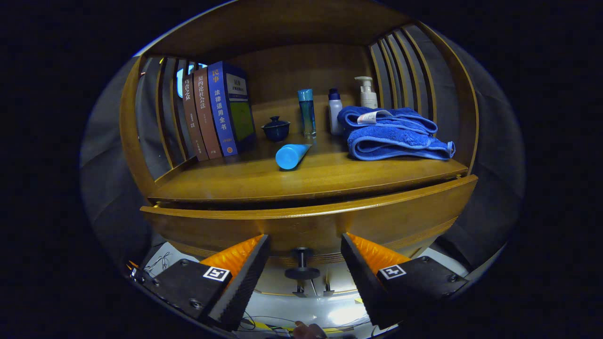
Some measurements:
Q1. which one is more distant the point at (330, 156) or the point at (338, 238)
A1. the point at (330, 156)

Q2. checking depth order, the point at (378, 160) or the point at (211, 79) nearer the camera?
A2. the point at (378, 160)

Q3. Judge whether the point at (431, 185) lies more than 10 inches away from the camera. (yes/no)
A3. no

